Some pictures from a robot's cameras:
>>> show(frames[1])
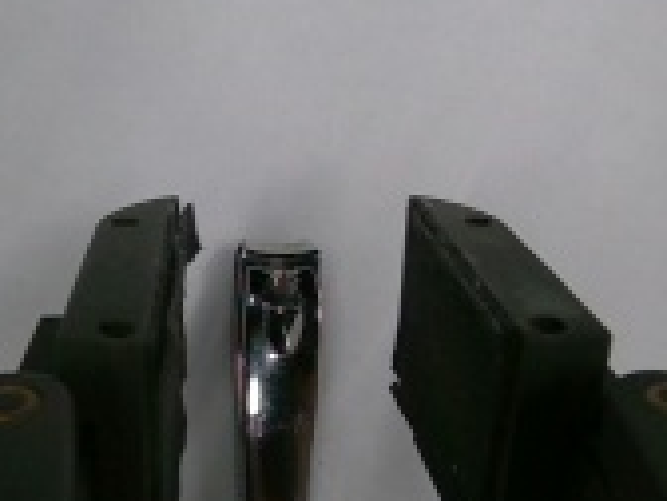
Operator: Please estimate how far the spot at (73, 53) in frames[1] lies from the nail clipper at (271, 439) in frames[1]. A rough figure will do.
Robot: I get 6 cm.
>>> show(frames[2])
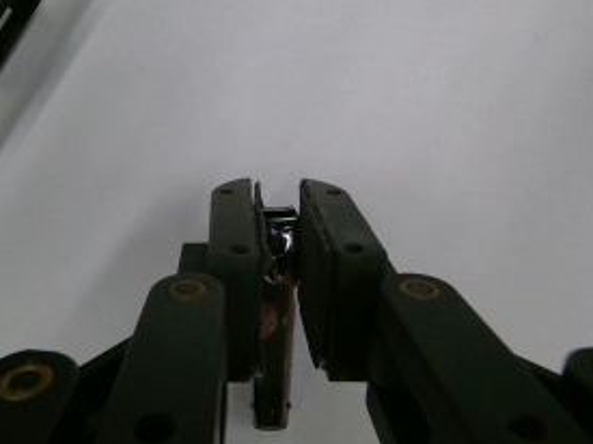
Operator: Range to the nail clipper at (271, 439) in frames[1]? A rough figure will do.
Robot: Roughly 12 cm.
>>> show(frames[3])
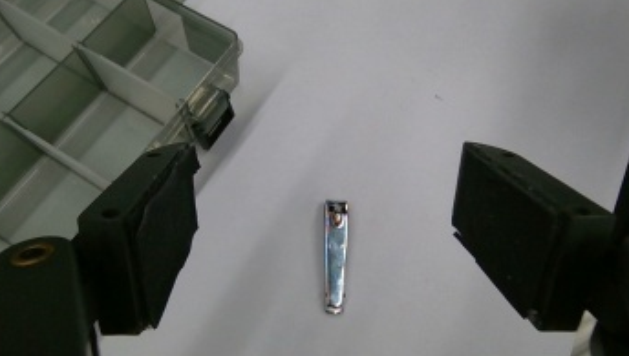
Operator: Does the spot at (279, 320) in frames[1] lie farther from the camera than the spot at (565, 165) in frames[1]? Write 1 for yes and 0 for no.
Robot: 0
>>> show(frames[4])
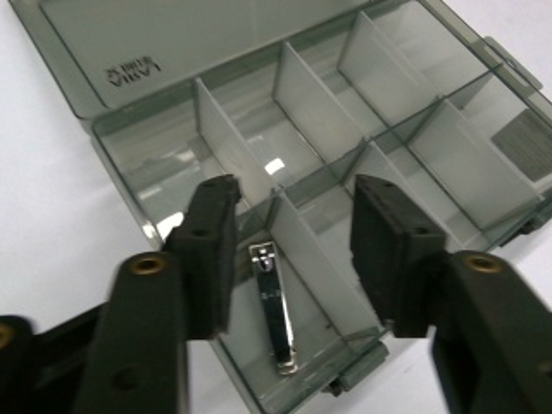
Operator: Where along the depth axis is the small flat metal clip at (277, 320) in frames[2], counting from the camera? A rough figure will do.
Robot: About 10 cm.
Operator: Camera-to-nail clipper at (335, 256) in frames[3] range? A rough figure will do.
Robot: Approximately 20 cm.
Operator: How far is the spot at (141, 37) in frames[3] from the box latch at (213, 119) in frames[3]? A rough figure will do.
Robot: approx 8 cm
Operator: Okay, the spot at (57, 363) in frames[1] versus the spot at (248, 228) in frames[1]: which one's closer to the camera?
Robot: The spot at (57, 363) in frames[1].
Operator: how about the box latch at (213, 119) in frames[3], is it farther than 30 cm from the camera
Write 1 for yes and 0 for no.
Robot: 0
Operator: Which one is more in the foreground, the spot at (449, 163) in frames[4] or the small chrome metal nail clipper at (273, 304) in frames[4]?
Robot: The small chrome metal nail clipper at (273, 304) in frames[4].
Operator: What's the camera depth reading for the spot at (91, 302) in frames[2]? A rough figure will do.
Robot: Close to 12 cm.
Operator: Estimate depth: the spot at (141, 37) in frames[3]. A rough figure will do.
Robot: Roughly 23 cm.
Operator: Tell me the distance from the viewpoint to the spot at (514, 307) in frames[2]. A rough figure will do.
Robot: 14 cm from the camera.
